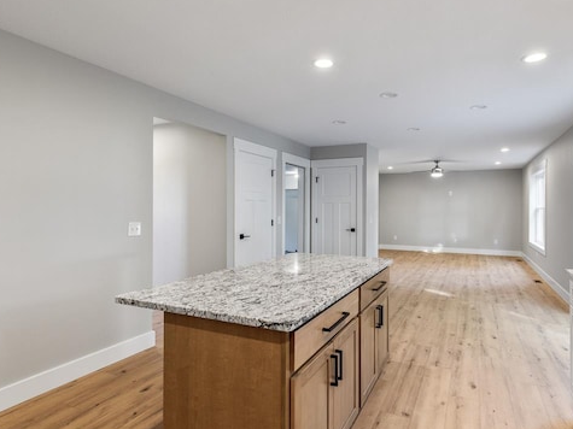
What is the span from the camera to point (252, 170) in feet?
15.8

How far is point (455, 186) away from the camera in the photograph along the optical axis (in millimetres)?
9822

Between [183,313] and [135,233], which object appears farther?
[135,233]

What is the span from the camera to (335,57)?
8.49 ft

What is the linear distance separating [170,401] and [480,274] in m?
6.76

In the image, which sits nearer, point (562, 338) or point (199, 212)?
point (562, 338)

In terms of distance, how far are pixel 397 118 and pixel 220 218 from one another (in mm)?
2440

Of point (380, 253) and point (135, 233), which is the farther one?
point (380, 253)

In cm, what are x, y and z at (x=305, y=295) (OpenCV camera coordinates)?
(9, 36, 161)

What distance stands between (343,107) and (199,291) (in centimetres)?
281

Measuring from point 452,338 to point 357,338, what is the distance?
195 cm

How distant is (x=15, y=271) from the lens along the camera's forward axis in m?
2.44

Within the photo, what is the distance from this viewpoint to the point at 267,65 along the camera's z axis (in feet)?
9.17

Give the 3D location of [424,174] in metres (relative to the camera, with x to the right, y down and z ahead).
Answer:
(3.99, -1.17, 10.22)

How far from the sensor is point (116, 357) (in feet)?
10.1

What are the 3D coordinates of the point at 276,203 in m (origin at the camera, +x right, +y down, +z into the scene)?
(-0.13, -0.17, 5.37)

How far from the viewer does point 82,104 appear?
2.82 meters

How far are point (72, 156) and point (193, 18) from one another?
4.55 feet

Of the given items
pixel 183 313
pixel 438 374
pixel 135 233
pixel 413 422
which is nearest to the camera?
pixel 183 313

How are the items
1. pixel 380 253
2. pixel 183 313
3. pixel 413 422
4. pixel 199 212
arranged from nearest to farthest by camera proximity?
pixel 183 313, pixel 413 422, pixel 199 212, pixel 380 253

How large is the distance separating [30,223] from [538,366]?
3.86 m

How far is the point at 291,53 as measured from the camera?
101 inches

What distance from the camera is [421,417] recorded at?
2.15 meters
